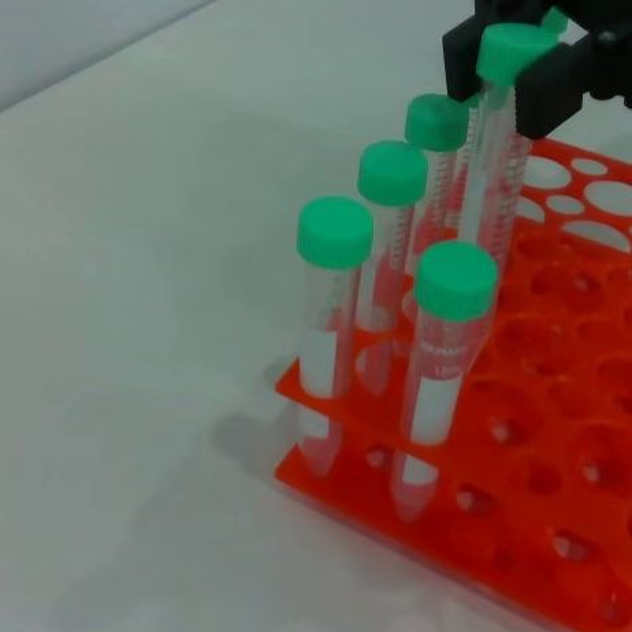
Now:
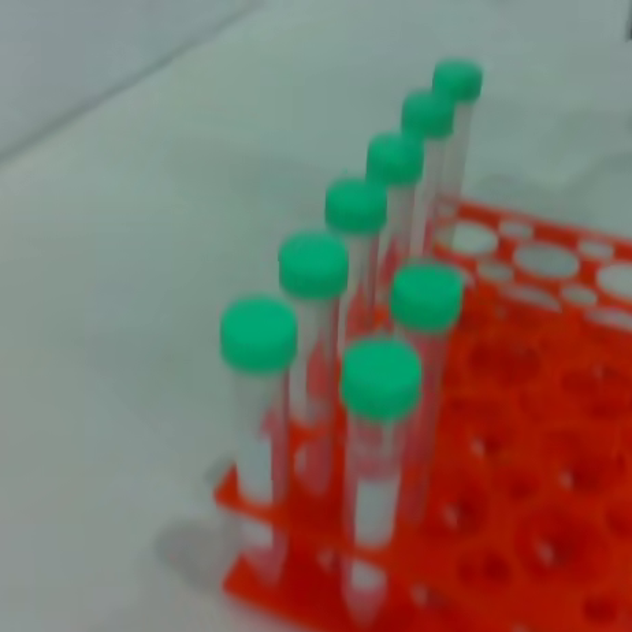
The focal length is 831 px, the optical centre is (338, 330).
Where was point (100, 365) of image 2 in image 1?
[168, 266]
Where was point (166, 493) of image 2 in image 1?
[226, 388]
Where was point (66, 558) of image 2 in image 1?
[130, 438]
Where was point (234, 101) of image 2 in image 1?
[310, 22]
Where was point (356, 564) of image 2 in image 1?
[409, 459]
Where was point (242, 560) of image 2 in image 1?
[296, 451]
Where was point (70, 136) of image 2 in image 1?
[147, 44]
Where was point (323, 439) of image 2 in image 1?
[384, 346]
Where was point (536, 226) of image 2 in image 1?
[610, 165]
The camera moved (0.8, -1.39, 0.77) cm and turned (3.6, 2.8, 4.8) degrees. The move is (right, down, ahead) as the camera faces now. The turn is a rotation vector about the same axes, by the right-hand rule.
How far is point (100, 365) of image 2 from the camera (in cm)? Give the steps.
Match in image 1: (168, 266)
Lens distortion: small
Without the rotation = (168, 266) rotated by (-3.6, -2.8, -4.8) degrees = (123, 334)
Disparity in y = 334 - 365 = -31 px
Pixels from centre = 334 - 330 = 4 px
Depth = (focal length * move down - pixels from centre * move ahead) / disparity = (831 * (-1.39) - 4 * 0.77) / (-31) = (-1155.09 - 3.08) / (-31) = -1158.17 / (-31) = 37.4 cm
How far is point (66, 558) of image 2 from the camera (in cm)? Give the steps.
Match in image 1: (130, 438)
Lens distortion: small
Without the rotation = (130, 438) rotated by (-3.6, -2.8, -4.8) degrees = (96, 513)
Disparity in y = 513 - 558 = -45 px
Pixels from centre = 513 - 330 = 183 px
Depth = (focal length * move down - pixels from centre * move ahead) / disparity = (831 * (-1.39) - 183 * 0.77) / (-45) = (-1155.09 - 140.91) / (-45) = -1296 / (-45) = 28.8 cm
